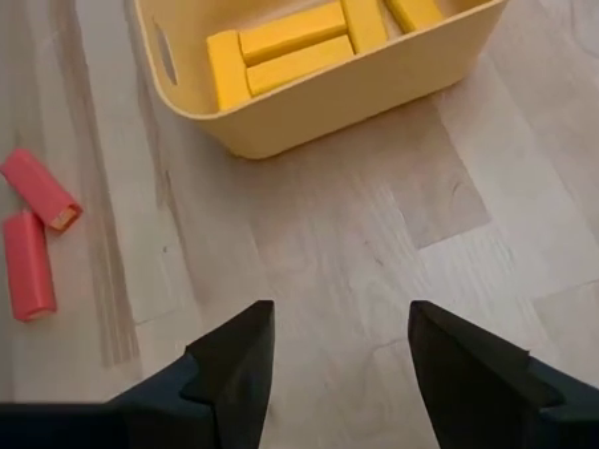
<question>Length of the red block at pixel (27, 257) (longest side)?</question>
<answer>77 millimeters</answer>
